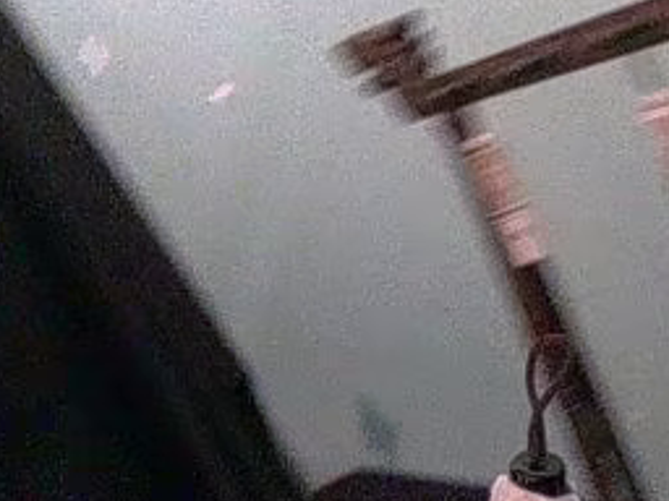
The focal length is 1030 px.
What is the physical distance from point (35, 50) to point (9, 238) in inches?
7.17

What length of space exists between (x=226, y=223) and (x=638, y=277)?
459 millimetres

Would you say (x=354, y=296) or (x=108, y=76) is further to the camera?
(x=108, y=76)

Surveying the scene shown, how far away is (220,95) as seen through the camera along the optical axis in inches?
33.13

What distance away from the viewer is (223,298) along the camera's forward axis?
103.8 centimetres

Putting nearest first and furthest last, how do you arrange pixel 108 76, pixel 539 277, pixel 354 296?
1. pixel 539 277
2. pixel 354 296
3. pixel 108 76

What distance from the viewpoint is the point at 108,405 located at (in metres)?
1.064

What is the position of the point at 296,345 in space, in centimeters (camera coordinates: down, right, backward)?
(8.9, -3.3, -96.7)

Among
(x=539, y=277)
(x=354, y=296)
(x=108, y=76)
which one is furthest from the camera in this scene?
(x=108, y=76)

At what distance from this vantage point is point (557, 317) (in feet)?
1.234

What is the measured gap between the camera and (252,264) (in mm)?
954

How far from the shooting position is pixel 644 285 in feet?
1.897

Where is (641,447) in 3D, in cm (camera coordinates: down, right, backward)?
(12.9, 20.1, -65.0)

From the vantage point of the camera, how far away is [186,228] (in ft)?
3.337

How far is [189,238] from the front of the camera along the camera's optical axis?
102.3 centimetres

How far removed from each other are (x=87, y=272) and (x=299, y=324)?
0.239 m

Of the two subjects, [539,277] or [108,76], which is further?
[108,76]

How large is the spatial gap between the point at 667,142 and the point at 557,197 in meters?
0.308

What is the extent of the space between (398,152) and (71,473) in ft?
1.756

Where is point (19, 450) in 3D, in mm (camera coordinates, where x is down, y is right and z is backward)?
(192, -296, -1019)

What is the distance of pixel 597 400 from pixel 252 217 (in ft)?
1.826

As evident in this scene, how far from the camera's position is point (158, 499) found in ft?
3.539
